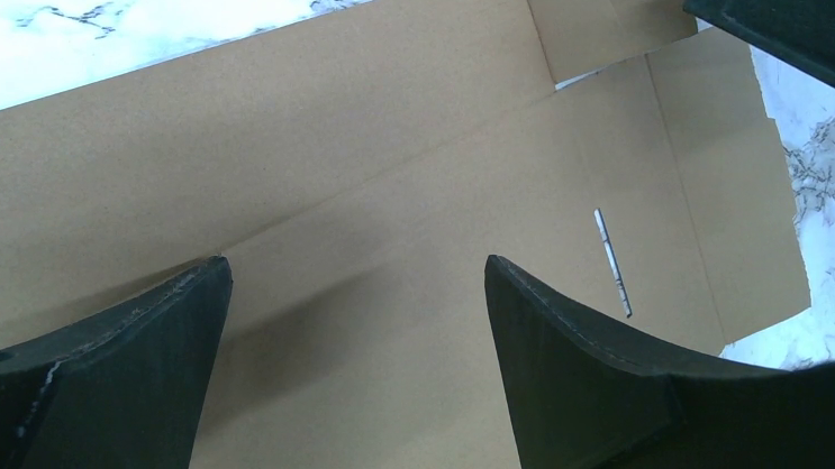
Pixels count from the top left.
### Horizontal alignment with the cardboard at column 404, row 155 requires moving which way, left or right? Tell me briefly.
Right, no doubt.

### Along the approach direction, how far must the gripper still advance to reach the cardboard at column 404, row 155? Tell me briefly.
0.052 m ahead.

